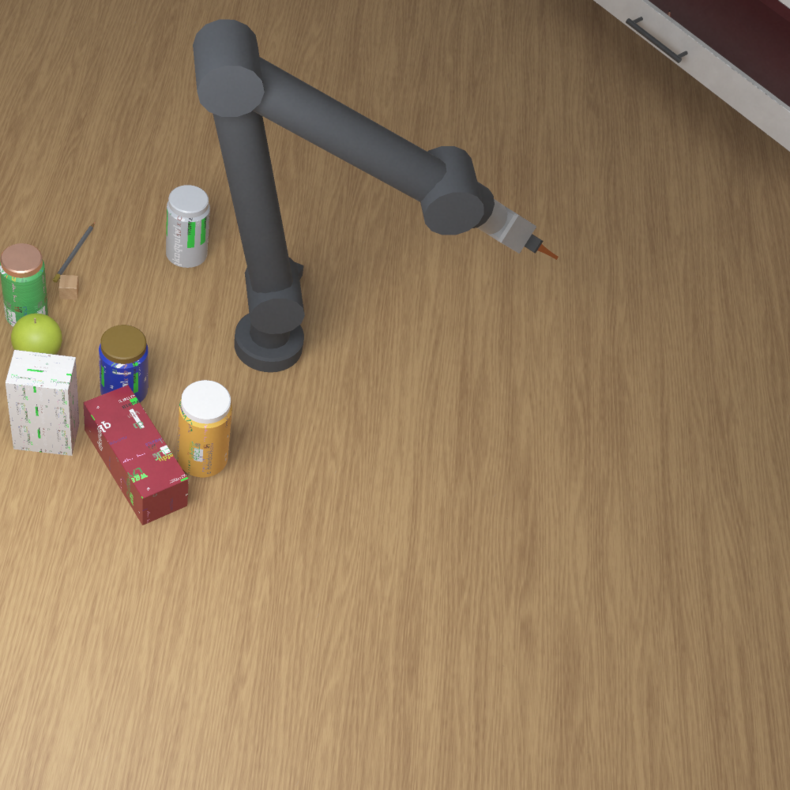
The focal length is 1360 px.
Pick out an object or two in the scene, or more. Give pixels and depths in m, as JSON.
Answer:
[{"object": "jar", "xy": [23, 282], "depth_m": 2.061}]

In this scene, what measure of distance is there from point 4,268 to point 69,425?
0.28 metres

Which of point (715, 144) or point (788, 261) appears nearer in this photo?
point (788, 261)

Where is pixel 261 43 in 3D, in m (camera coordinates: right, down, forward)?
(-0.263, -0.690, 2.673)

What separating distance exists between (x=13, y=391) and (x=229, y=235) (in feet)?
1.88

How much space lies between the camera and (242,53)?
1.71m

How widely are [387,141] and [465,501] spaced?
575 mm

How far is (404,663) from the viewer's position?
189.4cm

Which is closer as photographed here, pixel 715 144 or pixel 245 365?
pixel 245 365

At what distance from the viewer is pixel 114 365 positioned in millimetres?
2006

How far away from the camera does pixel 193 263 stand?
2.27 meters

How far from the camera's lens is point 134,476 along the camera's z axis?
6.332 feet

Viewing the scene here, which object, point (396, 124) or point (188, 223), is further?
point (396, 124)

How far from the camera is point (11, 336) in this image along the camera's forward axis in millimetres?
2086

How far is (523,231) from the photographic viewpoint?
200.2 cm

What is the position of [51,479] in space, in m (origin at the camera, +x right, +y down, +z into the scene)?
(-0.502, 0.124, 1.991)

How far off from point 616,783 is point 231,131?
101.0cm

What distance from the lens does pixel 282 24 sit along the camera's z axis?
8.921ft
